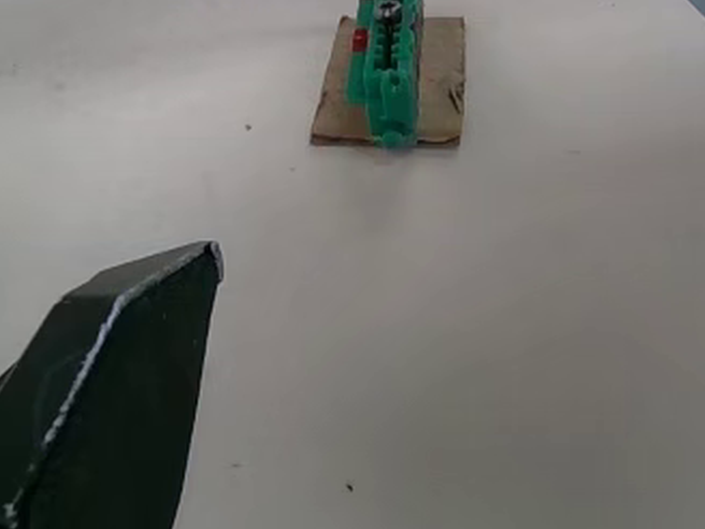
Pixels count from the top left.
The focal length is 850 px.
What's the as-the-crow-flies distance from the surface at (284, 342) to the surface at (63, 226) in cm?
Best guess: 5 centimetres.
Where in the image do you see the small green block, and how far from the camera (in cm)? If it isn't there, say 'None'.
(390, 59), 16 centimetres
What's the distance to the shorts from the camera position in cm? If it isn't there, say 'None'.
None
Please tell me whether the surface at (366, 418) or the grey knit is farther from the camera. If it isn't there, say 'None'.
None
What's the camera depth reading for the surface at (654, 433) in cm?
About 11 centimetres.
